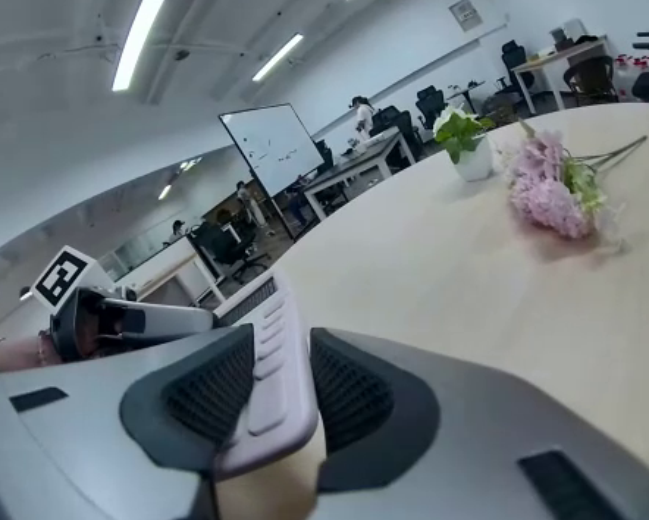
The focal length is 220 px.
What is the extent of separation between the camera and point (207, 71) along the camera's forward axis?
2832 mm

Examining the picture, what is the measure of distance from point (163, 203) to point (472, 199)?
5952mm

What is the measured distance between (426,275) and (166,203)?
5.913m

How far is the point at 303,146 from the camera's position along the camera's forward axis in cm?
245.7

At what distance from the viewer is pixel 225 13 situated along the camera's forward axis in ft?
5.961

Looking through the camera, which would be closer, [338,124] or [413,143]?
[413,143]

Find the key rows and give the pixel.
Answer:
(273, 366)

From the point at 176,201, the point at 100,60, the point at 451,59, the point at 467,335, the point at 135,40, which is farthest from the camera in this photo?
the point at 176,201

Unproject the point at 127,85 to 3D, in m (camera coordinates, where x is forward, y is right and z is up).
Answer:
(1.368, -2.154, 1.888)

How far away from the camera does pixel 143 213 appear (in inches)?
161.13

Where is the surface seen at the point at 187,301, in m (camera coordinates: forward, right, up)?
(2.892, -1.969, -0.686)

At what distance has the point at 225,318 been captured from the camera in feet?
0.592

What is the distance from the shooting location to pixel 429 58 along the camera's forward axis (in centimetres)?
323.3

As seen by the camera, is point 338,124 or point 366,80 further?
point 338,124

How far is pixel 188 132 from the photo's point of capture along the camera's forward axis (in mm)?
3261

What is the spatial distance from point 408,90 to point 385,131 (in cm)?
294.8

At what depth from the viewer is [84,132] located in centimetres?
176.8

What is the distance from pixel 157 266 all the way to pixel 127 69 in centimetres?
252.5
